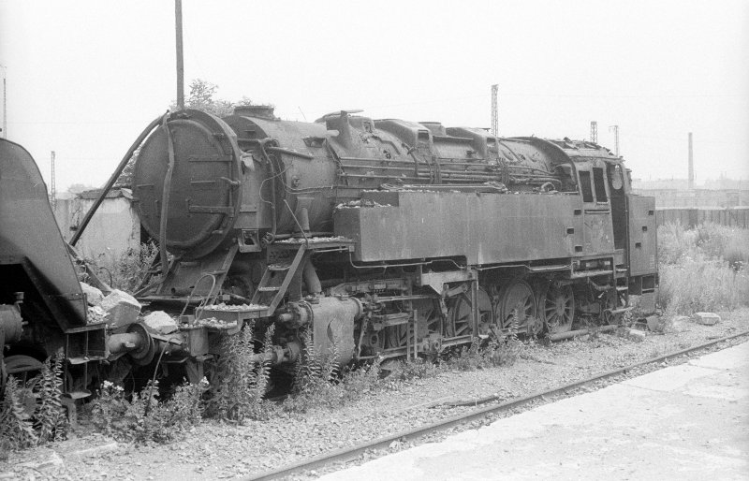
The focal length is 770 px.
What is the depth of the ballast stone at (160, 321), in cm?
761.3
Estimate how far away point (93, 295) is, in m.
7.348
